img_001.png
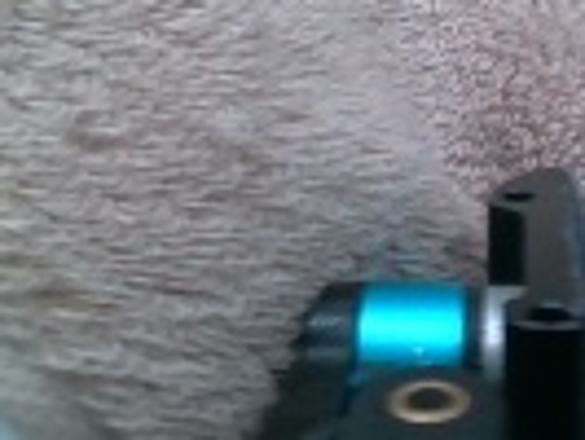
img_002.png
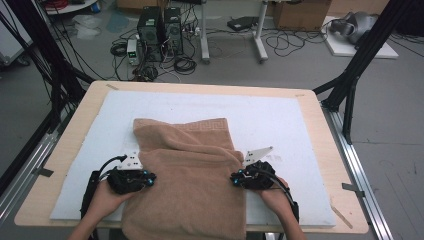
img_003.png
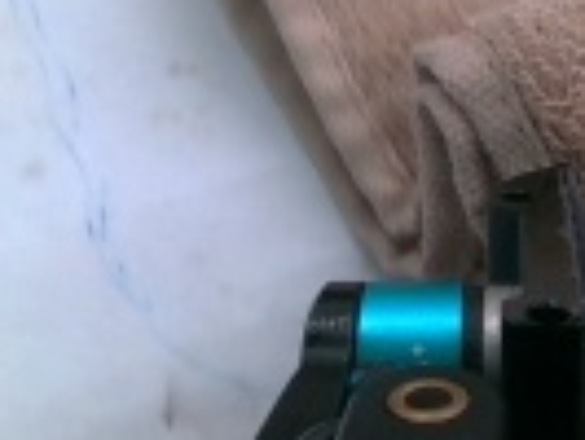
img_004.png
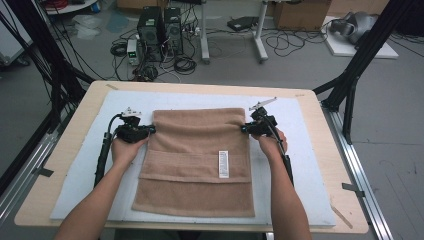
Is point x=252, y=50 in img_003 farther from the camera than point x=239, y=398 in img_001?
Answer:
Yes.
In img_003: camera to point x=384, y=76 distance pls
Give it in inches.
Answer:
5.2 inches.
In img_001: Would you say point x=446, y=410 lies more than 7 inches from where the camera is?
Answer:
No.
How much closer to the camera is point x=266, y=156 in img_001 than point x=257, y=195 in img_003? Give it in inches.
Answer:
1.4 inches.
